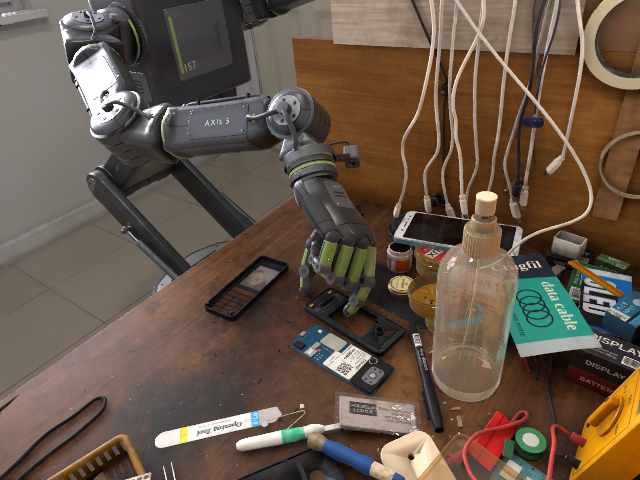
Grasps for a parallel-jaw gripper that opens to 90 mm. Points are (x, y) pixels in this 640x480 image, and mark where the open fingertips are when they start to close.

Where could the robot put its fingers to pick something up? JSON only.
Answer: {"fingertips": [[228, 280], [271, 295]]}

